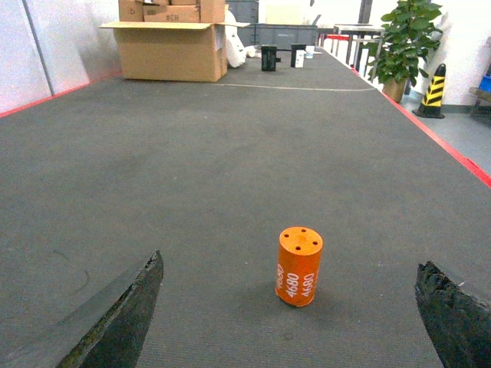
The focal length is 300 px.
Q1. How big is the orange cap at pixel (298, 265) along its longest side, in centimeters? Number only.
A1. 8.9

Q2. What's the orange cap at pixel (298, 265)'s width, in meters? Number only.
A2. 0.043

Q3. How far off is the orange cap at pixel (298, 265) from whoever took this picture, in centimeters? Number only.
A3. 30.7

